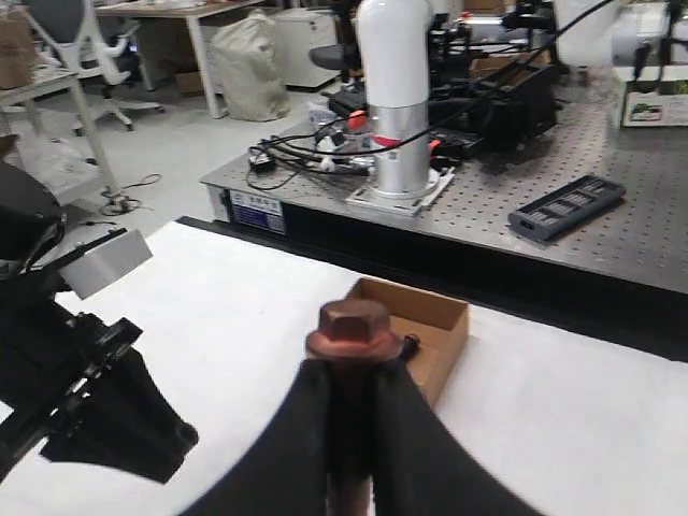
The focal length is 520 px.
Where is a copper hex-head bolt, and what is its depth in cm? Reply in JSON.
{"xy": [355, 330], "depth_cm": 10.3}
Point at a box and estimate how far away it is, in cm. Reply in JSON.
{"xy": [431, 316], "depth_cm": 66.4}
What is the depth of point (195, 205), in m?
2.341
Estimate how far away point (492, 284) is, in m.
0.734
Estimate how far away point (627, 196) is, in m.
0.780
